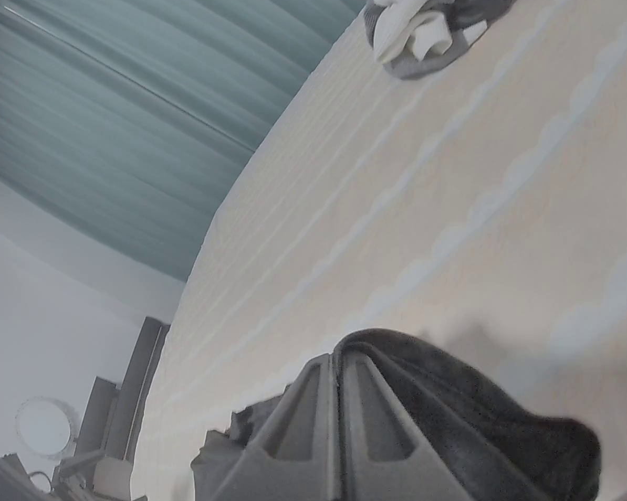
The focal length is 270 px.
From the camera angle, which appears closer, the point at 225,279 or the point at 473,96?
the point at 473,96

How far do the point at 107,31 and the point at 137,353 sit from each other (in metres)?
2.296

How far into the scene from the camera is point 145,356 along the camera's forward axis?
2.050 metres

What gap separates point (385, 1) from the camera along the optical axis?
200 millimetres

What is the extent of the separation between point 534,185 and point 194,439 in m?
0.497

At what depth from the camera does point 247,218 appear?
0.638 m

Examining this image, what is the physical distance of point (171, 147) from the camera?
1591mm

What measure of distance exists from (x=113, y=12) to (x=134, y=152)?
896mm

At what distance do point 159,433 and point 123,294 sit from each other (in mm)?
2060

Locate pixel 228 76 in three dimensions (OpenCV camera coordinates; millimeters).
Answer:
(-483, -940, 1284)

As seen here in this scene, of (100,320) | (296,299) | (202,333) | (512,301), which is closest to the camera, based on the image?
(512,301)

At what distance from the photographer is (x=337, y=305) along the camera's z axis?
0.209 m

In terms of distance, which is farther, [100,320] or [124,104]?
[100,320]

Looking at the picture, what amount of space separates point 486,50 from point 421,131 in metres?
0.092

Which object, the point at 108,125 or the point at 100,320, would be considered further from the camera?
the point at 100,320

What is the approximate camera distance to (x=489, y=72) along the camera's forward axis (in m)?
0.154

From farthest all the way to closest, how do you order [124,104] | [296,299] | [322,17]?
1. [124,104]
2. [322,17]
3. [296,299]

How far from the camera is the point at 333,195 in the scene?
294 mm

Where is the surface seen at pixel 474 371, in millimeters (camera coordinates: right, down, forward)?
(68, 54, 102)

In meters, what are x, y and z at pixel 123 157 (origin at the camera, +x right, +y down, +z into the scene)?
(-1.334, -0.608, 1.612)

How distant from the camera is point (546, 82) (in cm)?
10.9

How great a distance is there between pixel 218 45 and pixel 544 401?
1.673 metres

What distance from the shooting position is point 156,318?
2250 millimetres
